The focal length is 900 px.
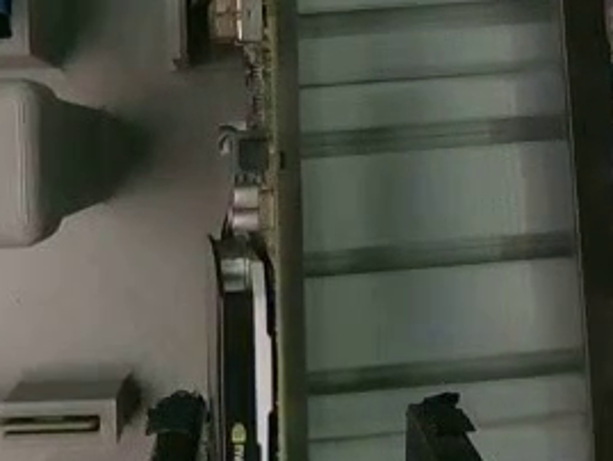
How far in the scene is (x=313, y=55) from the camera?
0.969 ft

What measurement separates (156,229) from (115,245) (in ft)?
0.05

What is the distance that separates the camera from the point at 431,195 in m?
0.30

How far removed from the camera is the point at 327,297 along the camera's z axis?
0.30 m

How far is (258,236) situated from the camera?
22.0 centimetres

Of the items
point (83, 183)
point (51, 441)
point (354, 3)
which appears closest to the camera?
point (83, 183)

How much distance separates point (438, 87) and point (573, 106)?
43mm

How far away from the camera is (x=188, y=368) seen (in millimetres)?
297

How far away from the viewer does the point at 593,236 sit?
0.29 meters

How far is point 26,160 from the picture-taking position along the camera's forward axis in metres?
0.15

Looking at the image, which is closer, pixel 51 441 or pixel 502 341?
pixel 51 441

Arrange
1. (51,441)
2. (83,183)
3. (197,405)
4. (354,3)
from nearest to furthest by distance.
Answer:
(197,405) → (83,183) → (51,441) → (354,3)

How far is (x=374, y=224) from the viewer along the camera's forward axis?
0.989ft

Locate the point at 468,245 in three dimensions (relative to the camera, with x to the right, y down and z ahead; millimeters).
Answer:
(54, 4, 304)

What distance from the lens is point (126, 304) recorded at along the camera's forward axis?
293 millimetres

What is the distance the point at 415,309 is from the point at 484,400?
38mm

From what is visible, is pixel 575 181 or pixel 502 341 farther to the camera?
pixel 502 341

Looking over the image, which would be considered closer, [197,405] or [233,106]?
[197,405]

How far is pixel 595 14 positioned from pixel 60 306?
194 mm

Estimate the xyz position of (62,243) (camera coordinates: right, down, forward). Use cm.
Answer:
(-7.9, 0.4, 28.9)

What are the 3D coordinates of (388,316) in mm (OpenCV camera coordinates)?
(27, 28, 305)

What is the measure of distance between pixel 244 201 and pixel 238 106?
0.07 metres

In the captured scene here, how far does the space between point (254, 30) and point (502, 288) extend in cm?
14.0
